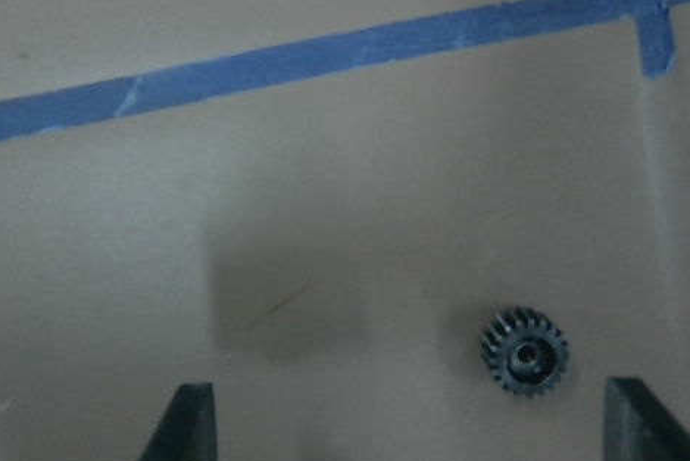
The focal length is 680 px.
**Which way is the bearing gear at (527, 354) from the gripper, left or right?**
right

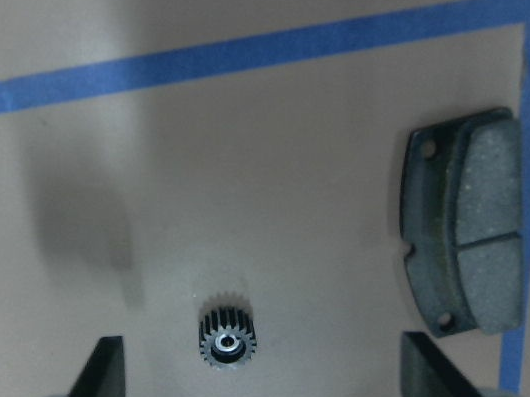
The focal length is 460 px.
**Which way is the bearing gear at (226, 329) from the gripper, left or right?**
left

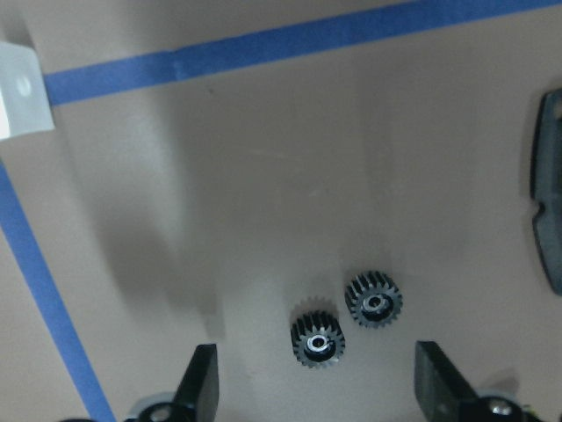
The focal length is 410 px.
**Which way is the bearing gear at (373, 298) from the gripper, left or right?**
right

